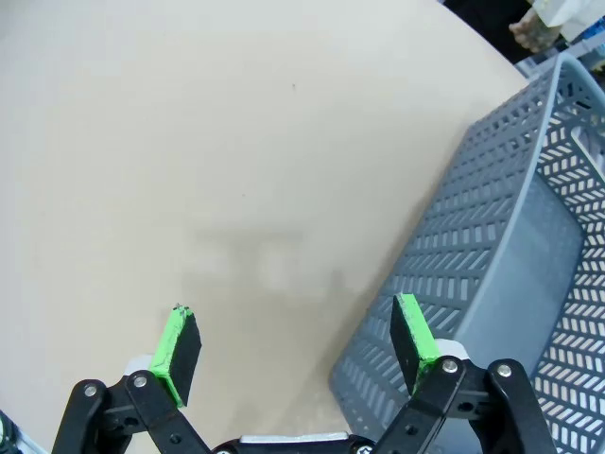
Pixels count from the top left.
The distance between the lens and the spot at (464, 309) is 14 centimeters.
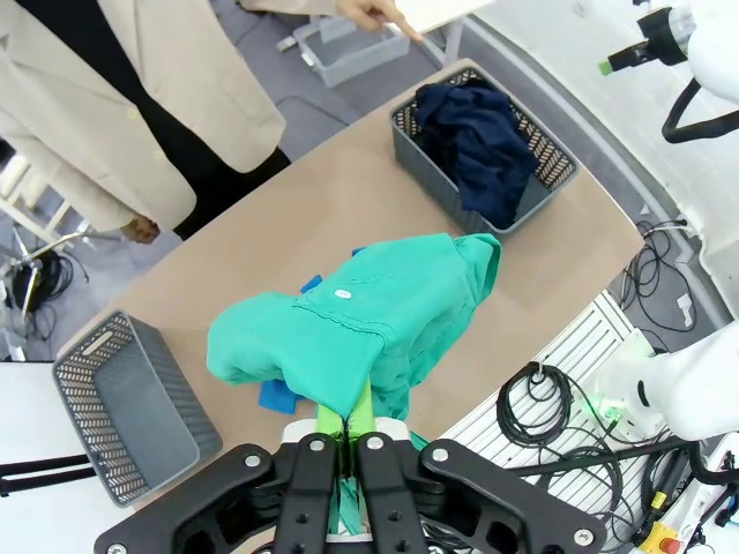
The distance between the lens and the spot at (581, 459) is 76 centimeters.
